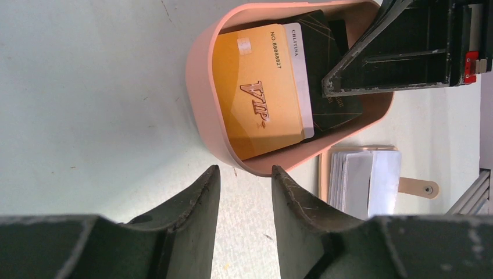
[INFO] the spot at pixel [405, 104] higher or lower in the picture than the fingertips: higher
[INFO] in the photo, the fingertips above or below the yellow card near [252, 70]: below
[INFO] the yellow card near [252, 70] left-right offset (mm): right by 5
